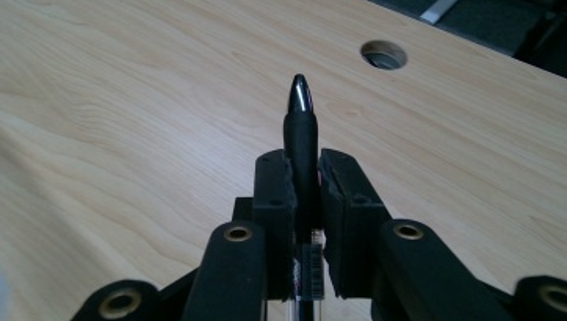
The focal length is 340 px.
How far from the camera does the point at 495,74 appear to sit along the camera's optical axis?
13.69 inches

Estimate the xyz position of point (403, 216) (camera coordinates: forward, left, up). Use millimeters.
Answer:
(250, -87, -41)

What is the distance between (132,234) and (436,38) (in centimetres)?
36.0

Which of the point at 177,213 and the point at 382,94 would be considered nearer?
the point at 177,213

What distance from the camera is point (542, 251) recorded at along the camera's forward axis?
0.241 meters

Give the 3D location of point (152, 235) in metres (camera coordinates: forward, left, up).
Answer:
(0.229, 0.088, -0.051)

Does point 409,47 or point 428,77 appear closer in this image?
point 428,77

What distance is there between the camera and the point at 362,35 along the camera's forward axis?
0.373 meters

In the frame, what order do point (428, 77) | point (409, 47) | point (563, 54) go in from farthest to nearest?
point (563, 54), point (409, 47), point (428, 77)

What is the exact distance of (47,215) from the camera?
0.232 meters

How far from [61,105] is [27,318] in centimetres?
17.5

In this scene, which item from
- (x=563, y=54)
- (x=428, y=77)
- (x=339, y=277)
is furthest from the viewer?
(x=563, y=54)

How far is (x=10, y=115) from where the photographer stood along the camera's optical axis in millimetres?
281

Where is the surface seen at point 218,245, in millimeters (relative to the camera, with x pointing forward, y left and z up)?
(65, 12, -16)

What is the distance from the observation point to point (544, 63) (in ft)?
2.769

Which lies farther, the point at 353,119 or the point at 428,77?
the point at 428,77

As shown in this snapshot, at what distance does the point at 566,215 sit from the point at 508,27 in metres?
1.653

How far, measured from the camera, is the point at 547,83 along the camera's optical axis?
344 mm

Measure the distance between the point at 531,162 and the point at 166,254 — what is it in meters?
0.296

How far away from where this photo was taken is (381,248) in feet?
0.227

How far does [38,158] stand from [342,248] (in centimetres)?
27.2

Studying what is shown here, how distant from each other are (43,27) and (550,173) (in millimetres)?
502

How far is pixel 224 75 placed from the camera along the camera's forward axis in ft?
1.058
